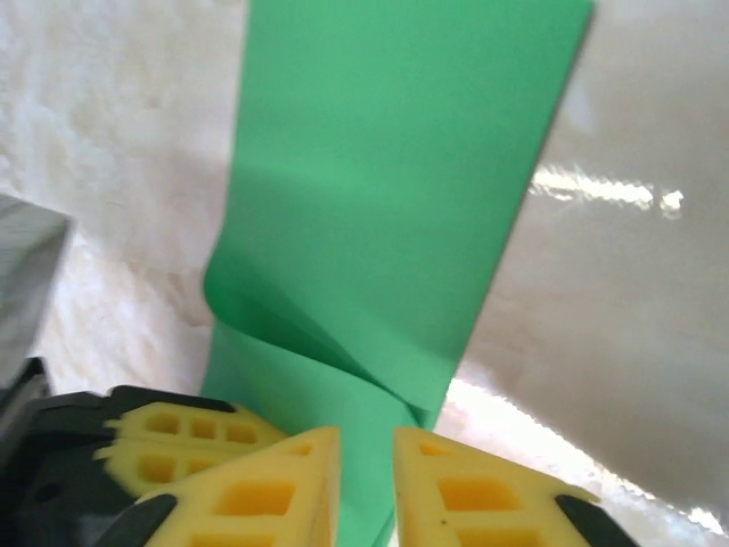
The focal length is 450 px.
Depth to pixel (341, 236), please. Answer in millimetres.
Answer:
Maybe 124 millimetres.
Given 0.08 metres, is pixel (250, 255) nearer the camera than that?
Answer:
No
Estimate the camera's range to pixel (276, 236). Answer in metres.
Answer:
Approximately 0.141 metres.
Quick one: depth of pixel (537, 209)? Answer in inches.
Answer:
That's 3.6 inches.
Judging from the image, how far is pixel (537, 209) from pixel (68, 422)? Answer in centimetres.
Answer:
About 13.5 centimetres.
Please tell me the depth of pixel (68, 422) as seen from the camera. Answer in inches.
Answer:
Somewhere near 4.9 inches.
